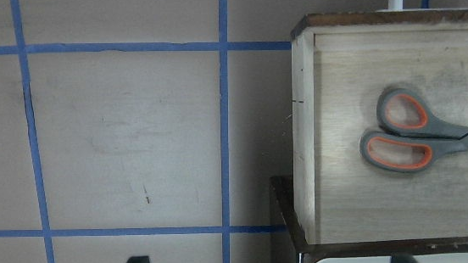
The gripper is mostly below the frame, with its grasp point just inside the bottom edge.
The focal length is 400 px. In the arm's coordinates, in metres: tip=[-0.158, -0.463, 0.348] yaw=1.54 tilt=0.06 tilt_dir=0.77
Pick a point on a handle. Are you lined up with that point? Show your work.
Handle: pixel (403, 112)
Spot straight below the gripper: (245, 126)
Gap right in the image: about 0.143 m
Gap up in the image: about 0.028 m
Image right, in the arm's axes = (cos(yaw), sin(yaw)) = (cos(1.54), sin(1.54)) = (0.031, 1.000)
Image up, in the arm's axes = (-sin(yaw), cos(yaw)) = (-1.000, 0.031)
Move = gap right * image right + gap up * image up = 0.143 * (0.031, 1.000) + 0.028 * (-1.000, 0.031) = (-0.024, 0.144) m
Target = tip + move = (-0.158, -0.463) + (-0.024, 0.144) = (-0.182, -0.319) m
Length of the move = sqrt((-0.024)^2 + 0.144^2) = 0.146 m
Lined up (within 0.02 m)? 0.146 >= 0.02, so no
